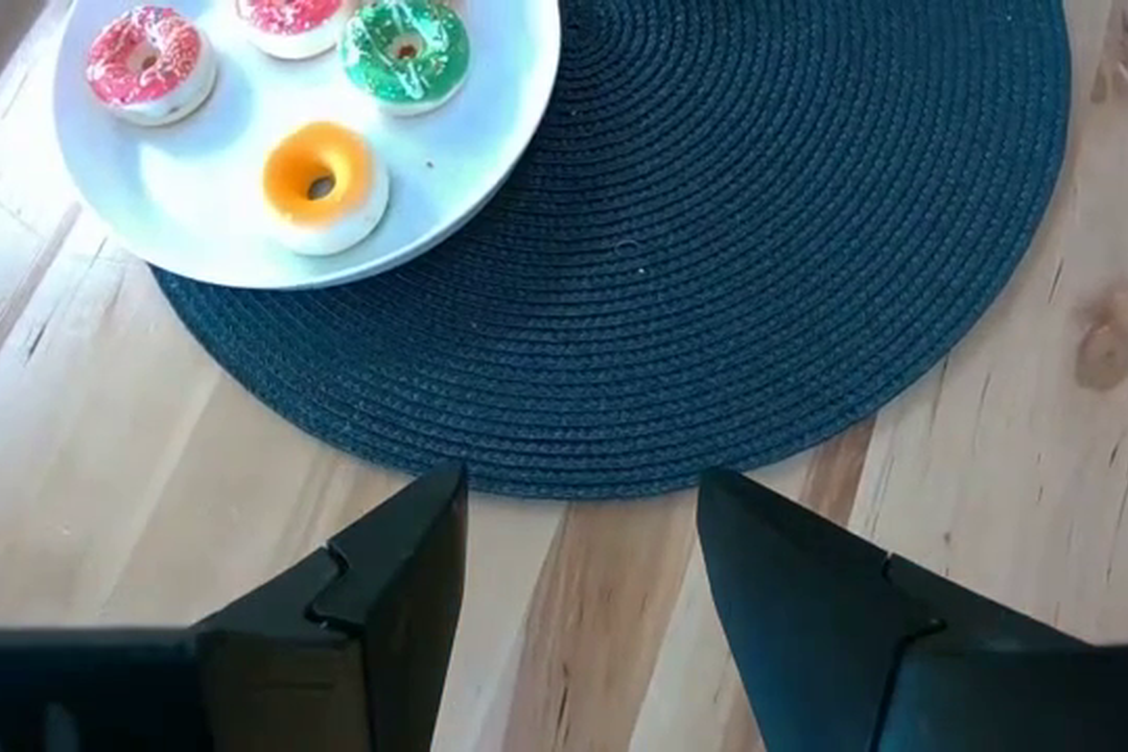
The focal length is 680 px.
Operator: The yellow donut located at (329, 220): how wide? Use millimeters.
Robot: 41mm
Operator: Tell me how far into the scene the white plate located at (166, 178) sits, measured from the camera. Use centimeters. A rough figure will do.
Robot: 27cm
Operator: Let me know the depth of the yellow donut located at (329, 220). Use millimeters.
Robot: 238mm
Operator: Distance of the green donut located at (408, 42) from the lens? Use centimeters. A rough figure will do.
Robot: 25cm
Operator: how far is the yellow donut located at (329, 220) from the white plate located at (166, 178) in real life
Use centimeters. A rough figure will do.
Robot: 8cm
